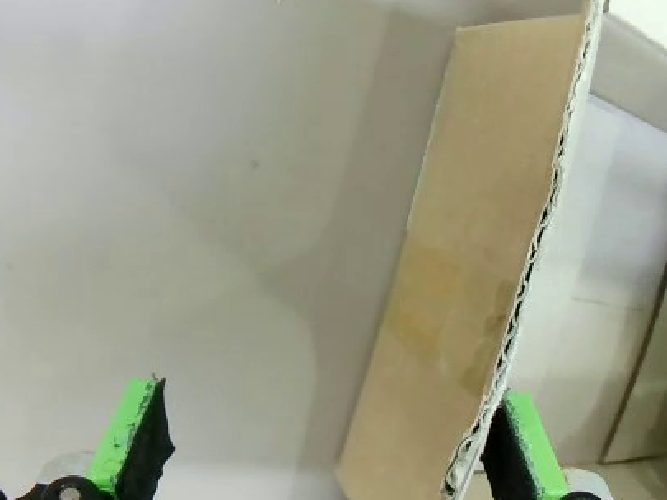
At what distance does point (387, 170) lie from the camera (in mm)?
293

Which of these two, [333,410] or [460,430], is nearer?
[460,430]

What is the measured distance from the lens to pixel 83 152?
0.239 m

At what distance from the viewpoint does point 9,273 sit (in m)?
0.238

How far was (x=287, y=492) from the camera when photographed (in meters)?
0.317

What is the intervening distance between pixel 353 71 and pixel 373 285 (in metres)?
0.107

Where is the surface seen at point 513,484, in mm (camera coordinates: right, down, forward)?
(38, 49, 115)

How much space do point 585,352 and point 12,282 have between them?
1.130ft

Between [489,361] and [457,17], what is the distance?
17.7 centimetres

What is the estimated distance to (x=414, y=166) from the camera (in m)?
0.299

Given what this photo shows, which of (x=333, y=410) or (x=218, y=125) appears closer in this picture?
(x=218, y=125)

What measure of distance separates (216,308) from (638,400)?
0.328 metres

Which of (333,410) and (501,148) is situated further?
(333,410)

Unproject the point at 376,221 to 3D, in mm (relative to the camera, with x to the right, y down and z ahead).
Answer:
(21, -14, 297)

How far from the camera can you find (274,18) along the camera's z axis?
25.6 centimetres

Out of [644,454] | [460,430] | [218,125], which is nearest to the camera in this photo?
[460,430]

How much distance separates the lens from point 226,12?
24.8 cm

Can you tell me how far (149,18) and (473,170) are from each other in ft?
0.510

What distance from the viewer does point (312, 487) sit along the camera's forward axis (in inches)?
12.67

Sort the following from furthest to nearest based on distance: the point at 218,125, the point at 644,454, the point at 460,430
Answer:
the point at 644,454 → the point at 218,125 → the point at 460,430

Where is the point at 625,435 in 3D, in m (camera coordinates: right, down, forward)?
(0.228, 0.142, 0.412)

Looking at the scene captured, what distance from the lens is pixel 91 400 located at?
0.264 metres

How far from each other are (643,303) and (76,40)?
38.6 centimetres
